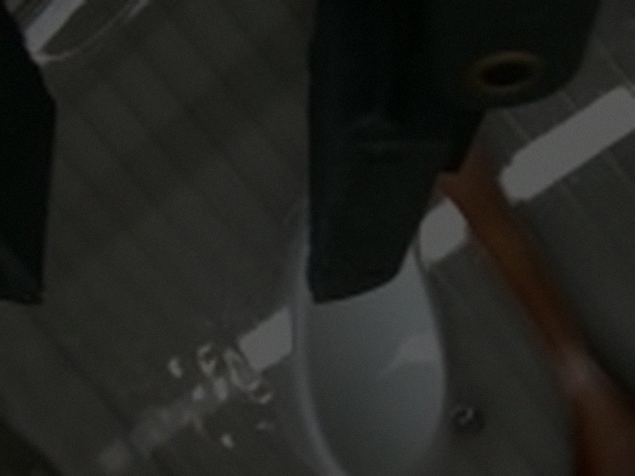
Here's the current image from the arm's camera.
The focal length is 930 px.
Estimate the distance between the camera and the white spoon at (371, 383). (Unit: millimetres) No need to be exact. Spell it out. Two hundred eight millimetres
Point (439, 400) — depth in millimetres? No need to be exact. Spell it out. Two hundred seven millimetres
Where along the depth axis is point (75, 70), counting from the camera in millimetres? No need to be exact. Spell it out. Two hundred two millimetres
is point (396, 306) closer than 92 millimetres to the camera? No
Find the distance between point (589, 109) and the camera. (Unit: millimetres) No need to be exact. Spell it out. One hundred eighty-one millimetres
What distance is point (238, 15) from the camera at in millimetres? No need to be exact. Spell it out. One hundred ninety millimetres
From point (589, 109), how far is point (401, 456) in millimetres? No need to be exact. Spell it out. Eighty-seven millimetres
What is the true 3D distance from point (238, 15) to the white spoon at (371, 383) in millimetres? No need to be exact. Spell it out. Eighty-four millimetres
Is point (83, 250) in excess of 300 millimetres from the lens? No
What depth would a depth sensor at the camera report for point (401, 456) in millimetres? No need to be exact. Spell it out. Two hundred thirteen millimetres
